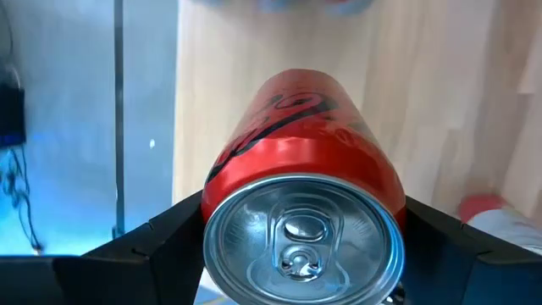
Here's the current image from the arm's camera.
(1) Please report the distance between the lens and the red can located at (x=303, y=187). Answer in inches.
Solution: 3 in
(2) Gripper frame: the red can located at (x=303, y=187)'s up/down offset from the tool axis? Answer in inches.
Solution: 1 in up
